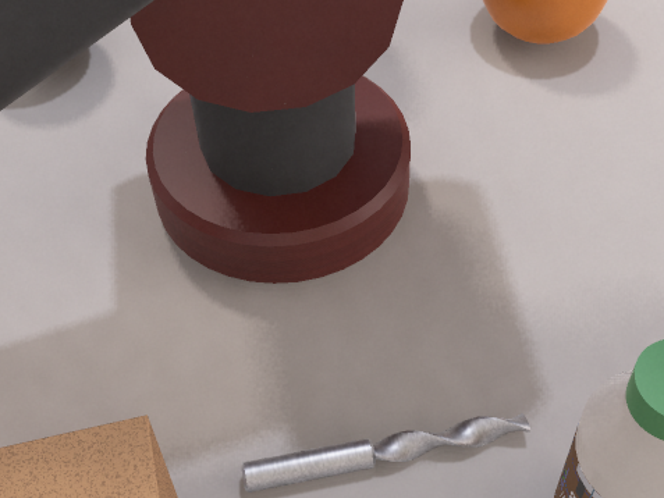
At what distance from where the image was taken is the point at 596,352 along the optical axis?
43.7 cm

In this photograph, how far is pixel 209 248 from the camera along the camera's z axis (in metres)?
0.454

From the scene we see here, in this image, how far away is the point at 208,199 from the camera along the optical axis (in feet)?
1.488

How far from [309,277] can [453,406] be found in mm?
91

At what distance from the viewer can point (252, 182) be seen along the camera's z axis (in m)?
0.450

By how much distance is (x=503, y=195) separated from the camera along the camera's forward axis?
496mm

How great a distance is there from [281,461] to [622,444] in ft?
0.473

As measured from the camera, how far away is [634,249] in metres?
0.472

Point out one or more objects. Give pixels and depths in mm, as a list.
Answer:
- bottle (643, 466): 304 mm

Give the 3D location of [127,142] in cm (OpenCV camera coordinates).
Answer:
(-10.6, -5.5, 52.7)

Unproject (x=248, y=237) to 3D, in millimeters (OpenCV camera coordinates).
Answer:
(-36, -5, 441)

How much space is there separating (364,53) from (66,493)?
0.187 m

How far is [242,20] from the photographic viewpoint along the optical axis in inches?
14.07

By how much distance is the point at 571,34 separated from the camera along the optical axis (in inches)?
21.33

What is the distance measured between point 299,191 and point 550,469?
165 millimetres
